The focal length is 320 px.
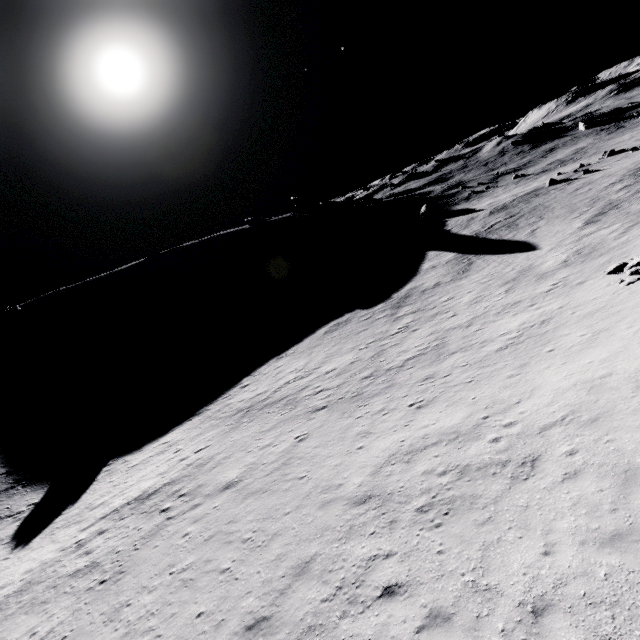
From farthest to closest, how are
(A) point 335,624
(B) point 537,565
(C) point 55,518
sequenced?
(C) point 55,518
(A) point 335,624
(B) point 537,565

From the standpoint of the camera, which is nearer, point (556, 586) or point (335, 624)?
point (556, 586)

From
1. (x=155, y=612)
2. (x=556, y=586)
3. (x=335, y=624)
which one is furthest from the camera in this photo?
(x=155, y=612)

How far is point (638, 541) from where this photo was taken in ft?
22.1

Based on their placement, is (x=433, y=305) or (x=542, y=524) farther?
(x=433, y=305)

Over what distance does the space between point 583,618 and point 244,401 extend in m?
25.3

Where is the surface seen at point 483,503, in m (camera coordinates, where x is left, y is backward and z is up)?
(-4.79, -9.38, -5.38)

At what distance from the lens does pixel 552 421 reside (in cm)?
1099

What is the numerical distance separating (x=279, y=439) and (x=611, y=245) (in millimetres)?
27429

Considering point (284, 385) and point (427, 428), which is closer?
point (427, 428)

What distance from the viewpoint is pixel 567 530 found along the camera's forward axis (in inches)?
301

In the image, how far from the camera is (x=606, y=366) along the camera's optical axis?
39.8 ft

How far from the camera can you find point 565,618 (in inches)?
246

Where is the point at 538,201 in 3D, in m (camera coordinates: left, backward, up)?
(-30.62, -44.84, 16.61)

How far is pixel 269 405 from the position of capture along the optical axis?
24578 millimetres

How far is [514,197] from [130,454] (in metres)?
64.9

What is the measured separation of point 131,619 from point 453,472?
1215cm

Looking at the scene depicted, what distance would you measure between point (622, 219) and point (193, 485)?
38.7 meters

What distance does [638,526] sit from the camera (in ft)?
22.9

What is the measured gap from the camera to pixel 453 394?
50.2ft

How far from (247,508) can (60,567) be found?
11628 millimetres

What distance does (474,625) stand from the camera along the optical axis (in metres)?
6.85

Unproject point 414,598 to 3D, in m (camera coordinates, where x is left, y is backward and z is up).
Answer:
(-2.32, -7.84, -6.82)
